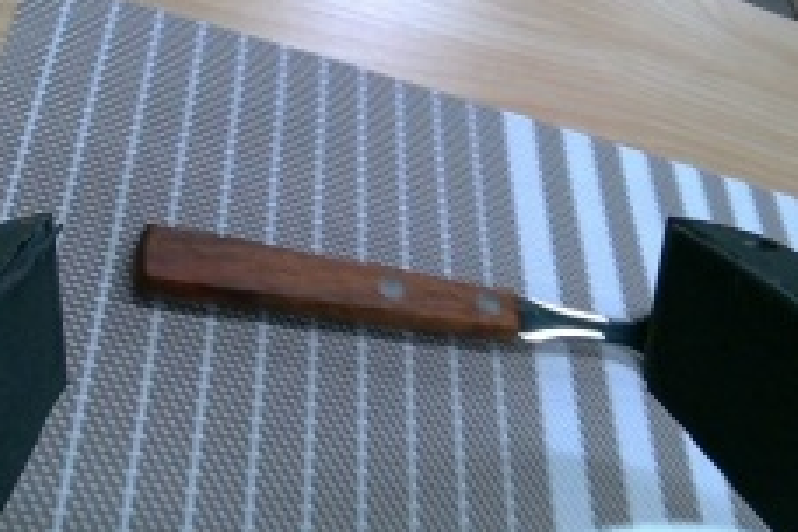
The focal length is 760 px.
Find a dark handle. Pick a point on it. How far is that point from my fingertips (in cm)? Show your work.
Where the fingertips would meet: pixel (355, 267), depth ~ 11.4 cm
Dark handle: pixel (194, 264), depth ~ 17.2 cm
Ahead = object depth - fingertip depth = 17.2 - 11.4 = 5.8 cm
Right of the fingertips ~ -3.1 cm
Down from the fingertips ~ 0.3 cm
Distance = sqrt(ahead**2 + right**2 + down**2) = sqrt(5.8**2 + (-3.1)**2 + 0.3**2) = 6.6 cm
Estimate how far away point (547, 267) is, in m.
0.221
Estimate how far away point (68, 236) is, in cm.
17.8
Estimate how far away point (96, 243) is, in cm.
17.9
